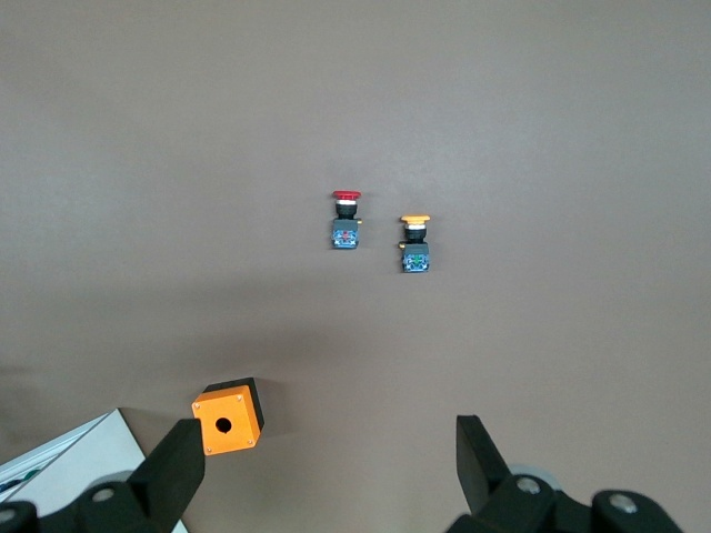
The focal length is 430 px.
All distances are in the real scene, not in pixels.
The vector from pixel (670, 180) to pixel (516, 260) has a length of 241 mm.
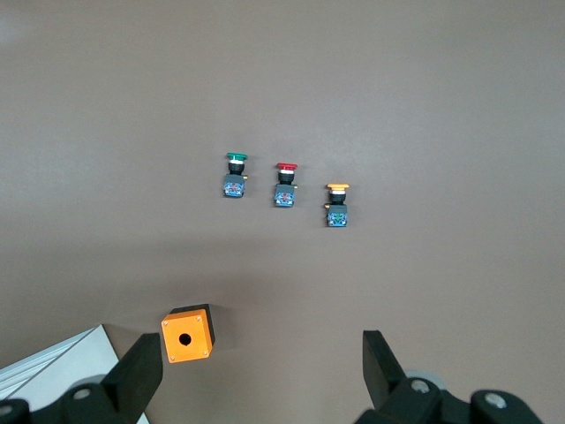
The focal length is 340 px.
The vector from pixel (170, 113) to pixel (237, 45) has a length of 172 mm.
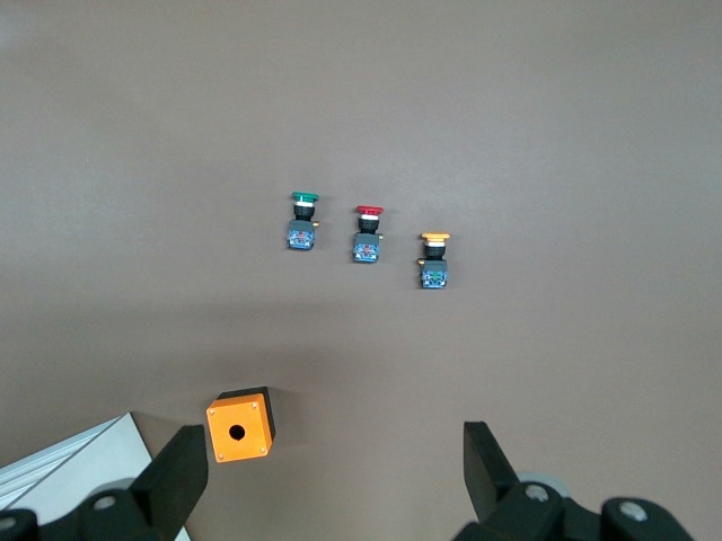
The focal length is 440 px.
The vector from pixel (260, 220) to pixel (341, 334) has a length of 203 mm.
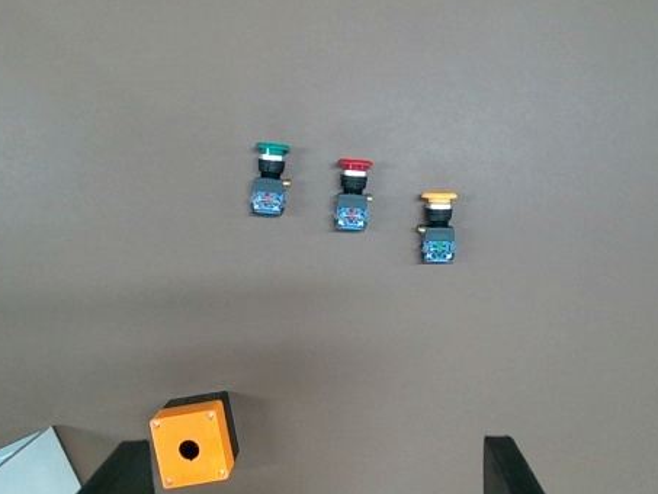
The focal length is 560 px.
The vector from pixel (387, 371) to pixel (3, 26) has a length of 579 mm.
